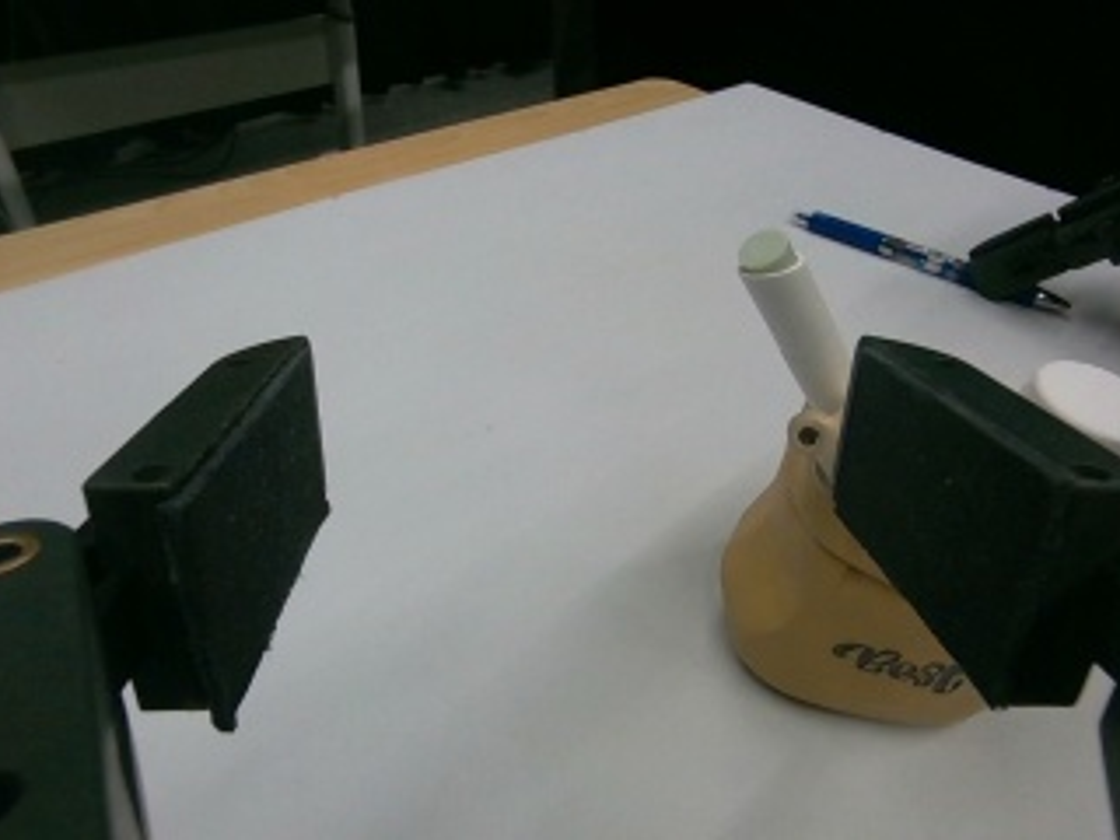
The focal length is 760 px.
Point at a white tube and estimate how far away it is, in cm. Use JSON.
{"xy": [771, 267], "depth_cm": 15.1}
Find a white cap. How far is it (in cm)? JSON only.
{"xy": [1076, 390], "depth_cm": 16.4}
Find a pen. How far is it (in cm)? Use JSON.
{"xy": [834, 229], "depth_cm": 43.7}
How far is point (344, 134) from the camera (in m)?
1.853
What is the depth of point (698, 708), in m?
0.217
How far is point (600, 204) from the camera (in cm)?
46.1
